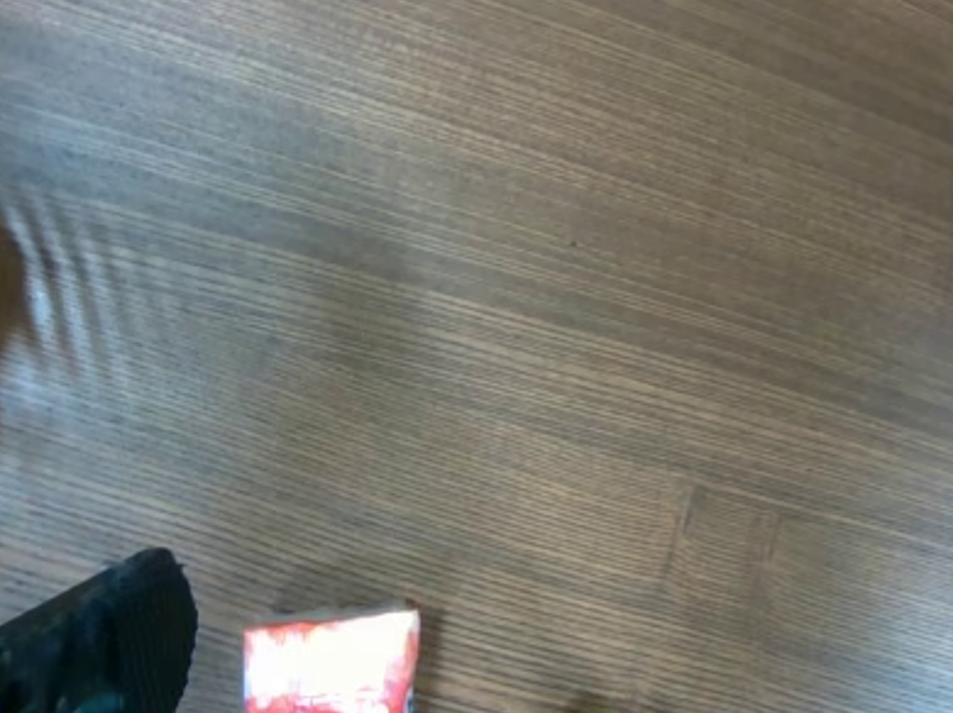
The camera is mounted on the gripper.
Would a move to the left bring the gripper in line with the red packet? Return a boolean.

true

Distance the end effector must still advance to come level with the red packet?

9.4 cm

